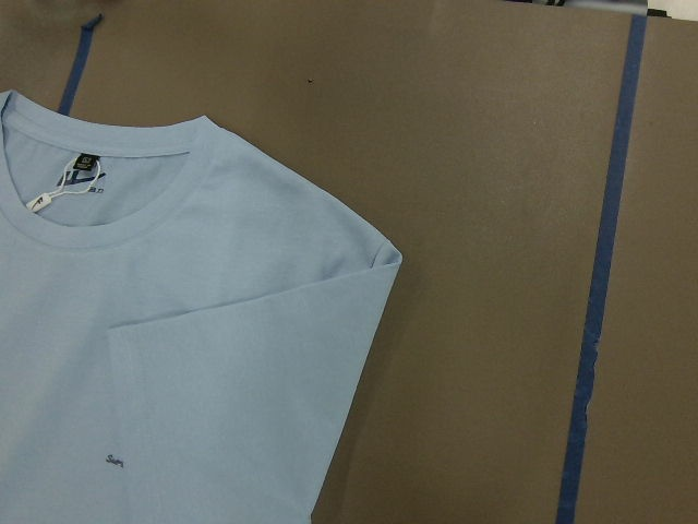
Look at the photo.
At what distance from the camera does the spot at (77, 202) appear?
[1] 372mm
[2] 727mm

1

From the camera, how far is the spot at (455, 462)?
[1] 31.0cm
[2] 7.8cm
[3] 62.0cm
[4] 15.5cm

1

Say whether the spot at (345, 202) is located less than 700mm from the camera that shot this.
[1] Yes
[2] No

1

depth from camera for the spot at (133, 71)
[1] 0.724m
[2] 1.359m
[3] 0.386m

3

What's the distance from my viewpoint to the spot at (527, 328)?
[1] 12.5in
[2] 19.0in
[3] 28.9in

1

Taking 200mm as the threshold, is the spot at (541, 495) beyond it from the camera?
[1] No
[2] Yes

2

